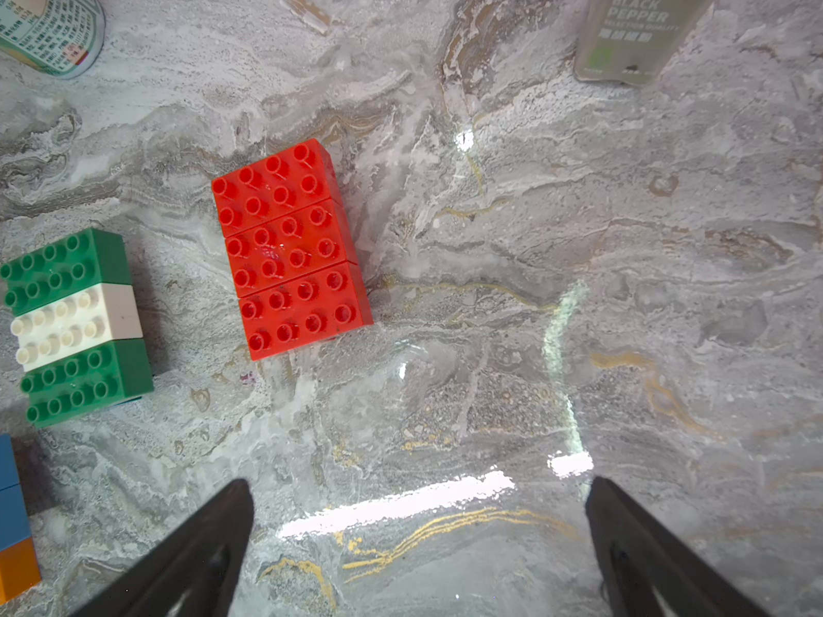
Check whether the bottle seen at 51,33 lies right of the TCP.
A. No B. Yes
A
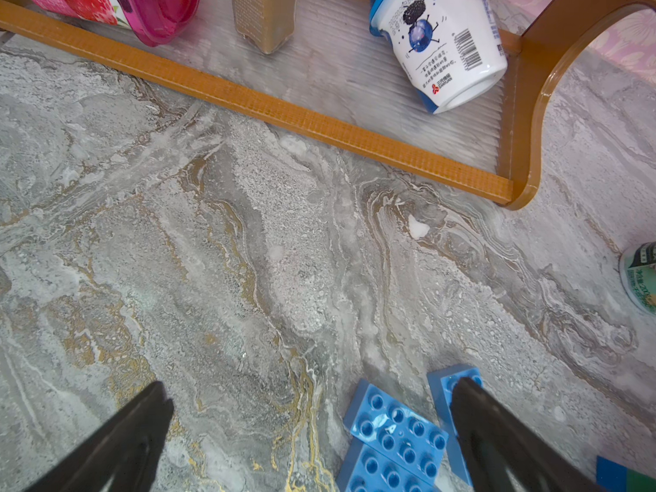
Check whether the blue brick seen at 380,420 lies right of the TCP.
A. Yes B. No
A
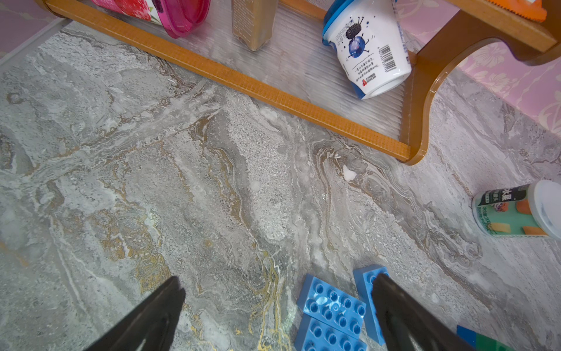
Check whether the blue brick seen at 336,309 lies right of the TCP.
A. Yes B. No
A
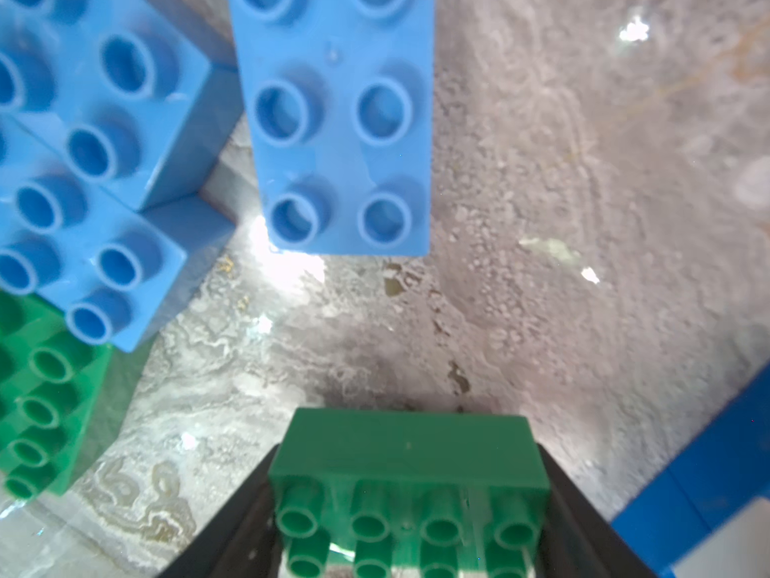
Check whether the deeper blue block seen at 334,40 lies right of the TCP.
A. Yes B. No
B
